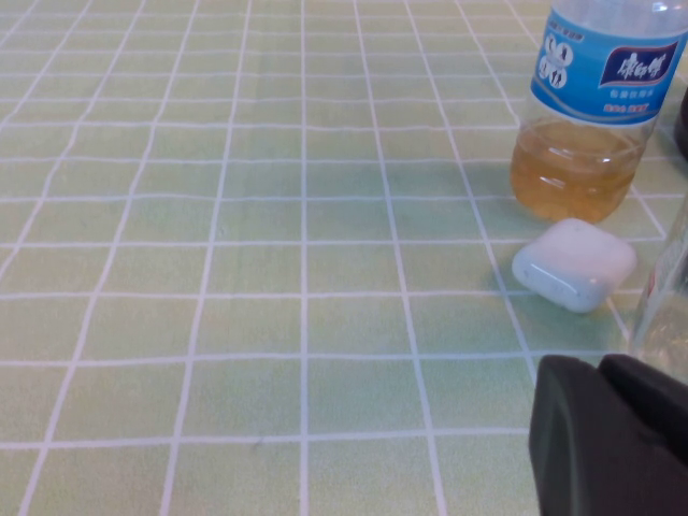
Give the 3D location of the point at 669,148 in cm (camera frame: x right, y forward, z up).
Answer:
(20.9, 41.5, 7.5)

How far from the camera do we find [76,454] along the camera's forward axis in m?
0.242

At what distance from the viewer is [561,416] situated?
9.3 cm

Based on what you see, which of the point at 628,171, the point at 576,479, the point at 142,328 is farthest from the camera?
the point at 628,171

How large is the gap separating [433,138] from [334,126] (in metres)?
0.066

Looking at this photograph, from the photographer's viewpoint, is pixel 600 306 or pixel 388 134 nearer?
pixel 600 306

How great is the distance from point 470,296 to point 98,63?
343mm

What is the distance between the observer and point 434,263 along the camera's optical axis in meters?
0.328

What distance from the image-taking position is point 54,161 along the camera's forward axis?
1.272 ft

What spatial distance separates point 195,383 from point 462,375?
0.111 metres

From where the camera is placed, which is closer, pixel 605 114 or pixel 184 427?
pixel 184 427

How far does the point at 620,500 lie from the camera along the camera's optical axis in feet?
0.220

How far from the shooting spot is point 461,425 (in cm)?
25.5

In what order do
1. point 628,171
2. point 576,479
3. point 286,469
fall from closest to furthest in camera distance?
point 576,479
point 286,469
point 628,171

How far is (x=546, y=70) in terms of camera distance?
0.314 meters

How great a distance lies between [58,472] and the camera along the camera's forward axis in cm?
23.7

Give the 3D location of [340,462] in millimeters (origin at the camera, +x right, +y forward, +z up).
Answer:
(0, 241, -73)

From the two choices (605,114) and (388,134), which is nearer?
(605,114)

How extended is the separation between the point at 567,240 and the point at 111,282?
0.720 ft

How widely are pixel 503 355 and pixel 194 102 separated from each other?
0.282m

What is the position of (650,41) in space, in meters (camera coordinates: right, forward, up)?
(0.134, 0.282, 0.097)

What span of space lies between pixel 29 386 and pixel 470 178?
25.8 centimetres

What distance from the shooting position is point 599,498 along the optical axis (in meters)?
0.067
